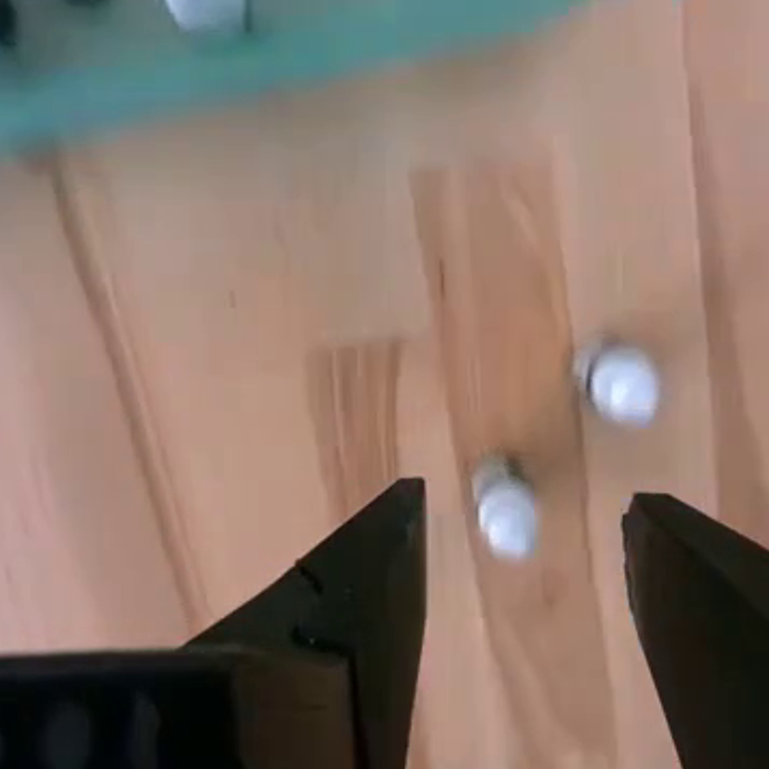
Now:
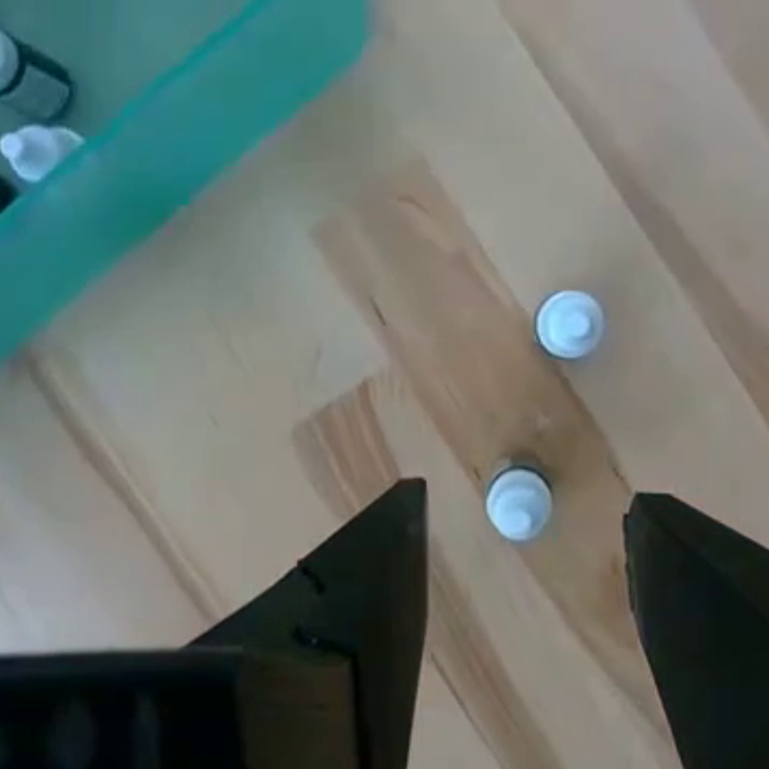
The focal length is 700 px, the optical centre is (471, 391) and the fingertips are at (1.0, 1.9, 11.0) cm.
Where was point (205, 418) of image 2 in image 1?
[225, 305]
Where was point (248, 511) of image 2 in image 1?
[233, 410]
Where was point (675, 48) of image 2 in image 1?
out of view
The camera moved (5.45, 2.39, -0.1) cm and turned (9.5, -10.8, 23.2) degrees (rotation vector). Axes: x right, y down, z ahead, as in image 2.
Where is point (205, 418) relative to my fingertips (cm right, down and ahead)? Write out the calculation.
Match in image 1: (225, 305)
Lens distortion: small
Corrected for the turn = (225, 305) rotated by (-9.5, 10.8, -23.2) degrees = (371, 494)
Disparity in x = 371 - 205 = 166 px
Pixels from centre = 371 - 471 = -100 px
Depth = (focal length * move right - pixels from centre * move ahead) / disparity = (700 * 5.45 - (-100) * (-0.1)) / 166 = (3815 - 10) / 166 = 3805 / 166 = 22.9 cm
Right of the camera = (x - centre x) * depth / focal length = (205 - 471) * 22.9 / 700 = -8.7 cm
Down from the camera = (y - centre y) * depth / focal length = (418 - 391) * 22.9 / 700 = 0.9 cm
Offset = (right, down, depth) - fingertips = (-8.7, 0.9, 22.9) - (1.0, 1.9, 11.0) = (-9.7, -1.0, 11.9) cm
Between the fingers? no
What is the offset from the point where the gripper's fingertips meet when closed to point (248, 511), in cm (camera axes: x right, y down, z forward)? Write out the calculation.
Match in image 1: (233, 410)
Lens distortion: small
Corrected for the turn = (233, 410) rotated by (-9.5, 10.8, -23.2) degrees = (414, 587)
Disparity in x = 414 - 248 = 166 px
Pixels from centre = 414 - 471 = -57 px
Depth = (focal length * move right - pixels from centre * move ahead) / disparity = (700 * 5.45 - (-57) * (-0.1)) / 166 = (3815 - 5.7) / 166 = 3809.3 / 166 = 22.9 cm
Right of the camera = (x - centre x) * depth / focal length = (248 - 471) * 22.9 / 700 = -7.3 cm
Down from the camera = (y - centre y) * depth / focal length = (511 - 391) * 22.9 / 700 = 3.9 cm
Offset = (right, down, depth) - fingertips = (-7.3, 3.9, 22.9) - (1.0, 1.9, 11.0) = (-8.3, 2.0, 11.9) cm
Between the fingers? no
